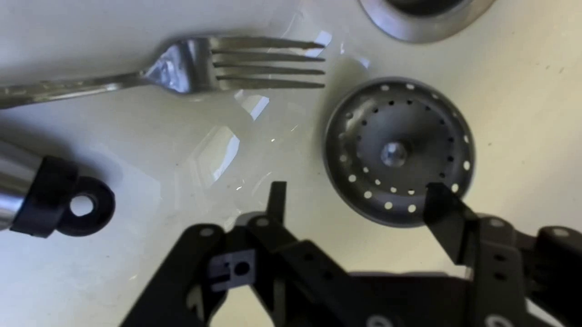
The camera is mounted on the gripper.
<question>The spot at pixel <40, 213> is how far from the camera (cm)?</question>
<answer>Roughly 13.8 centimeters.</answer>
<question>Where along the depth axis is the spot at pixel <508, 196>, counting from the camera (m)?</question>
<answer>That's 0.283 meters.</answer>
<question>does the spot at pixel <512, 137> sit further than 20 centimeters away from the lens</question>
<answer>Yes.</answer>
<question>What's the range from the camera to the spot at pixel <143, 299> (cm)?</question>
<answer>8.4 centimeters.</answer>
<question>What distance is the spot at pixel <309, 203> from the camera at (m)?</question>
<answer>It's roughly 0.226 meters from the lens.</answer>
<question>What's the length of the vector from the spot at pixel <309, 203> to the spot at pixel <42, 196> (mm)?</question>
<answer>Roughly 145 millimeters.</answer>
